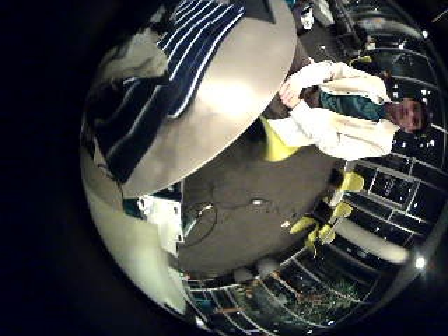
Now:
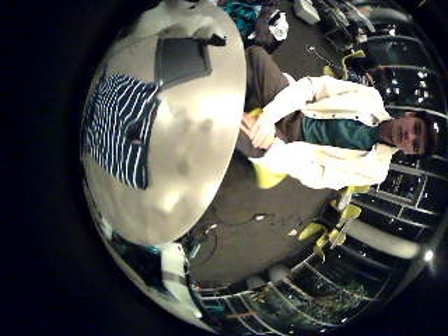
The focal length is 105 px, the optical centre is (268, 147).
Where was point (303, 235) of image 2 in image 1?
[295, 228]
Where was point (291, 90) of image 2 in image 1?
[314, 67]
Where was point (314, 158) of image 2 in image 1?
[331, 125]
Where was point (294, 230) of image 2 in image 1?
[287, 221]
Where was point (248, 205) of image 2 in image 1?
[247, 187]
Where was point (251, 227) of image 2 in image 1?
[246, 212]
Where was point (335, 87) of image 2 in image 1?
[349, 72]
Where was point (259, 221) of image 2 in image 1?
[255, 207]
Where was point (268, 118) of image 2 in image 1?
[296, 81]
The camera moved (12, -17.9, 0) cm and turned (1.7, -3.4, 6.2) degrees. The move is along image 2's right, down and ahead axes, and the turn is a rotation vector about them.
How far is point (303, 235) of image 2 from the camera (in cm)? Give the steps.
In image 1: (295, 228)
Lens distortion: too large to triangulate
Depth by eye ~ 183.6 cm
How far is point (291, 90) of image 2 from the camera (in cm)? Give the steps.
In image 1: (314, 67)
Lens distortion: too large to triangulate
Depth by eye ~ 43.5 cm
